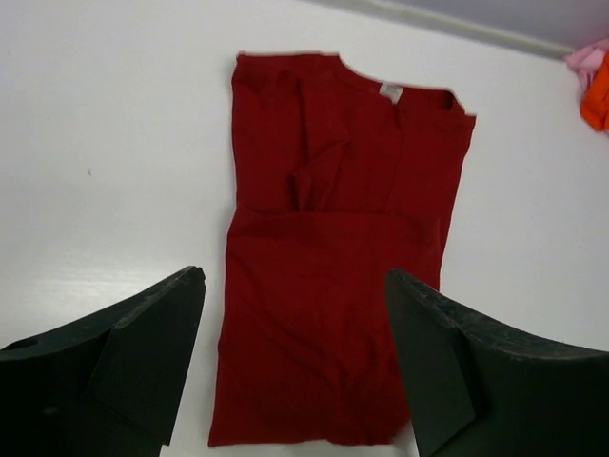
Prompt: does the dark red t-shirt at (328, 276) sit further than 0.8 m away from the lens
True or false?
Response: false

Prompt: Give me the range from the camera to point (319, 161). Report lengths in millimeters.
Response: 389 mm.

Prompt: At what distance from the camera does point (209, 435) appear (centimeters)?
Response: Estimated at 31.4 cm.

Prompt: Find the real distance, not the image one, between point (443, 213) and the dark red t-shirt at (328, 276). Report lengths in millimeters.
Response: Best guess: 165 mm.

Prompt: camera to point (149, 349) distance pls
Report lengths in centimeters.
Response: I'd say 10.2 cm.

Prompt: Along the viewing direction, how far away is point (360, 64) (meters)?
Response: The camera is 0.447 m from point (360, 64).

